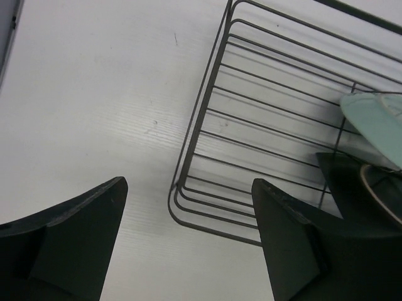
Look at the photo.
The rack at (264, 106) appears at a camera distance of 14 inches.
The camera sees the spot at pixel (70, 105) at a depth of 12 inches.
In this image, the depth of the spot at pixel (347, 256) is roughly 2 inches.
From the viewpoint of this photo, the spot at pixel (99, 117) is 12 inches away.
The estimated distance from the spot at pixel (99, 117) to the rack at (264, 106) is 9 inches.
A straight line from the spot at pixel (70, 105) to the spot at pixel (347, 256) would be 13 inches long.
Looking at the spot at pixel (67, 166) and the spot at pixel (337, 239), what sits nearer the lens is the spot at pixel (337, 239).
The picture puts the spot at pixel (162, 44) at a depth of 13 inches.
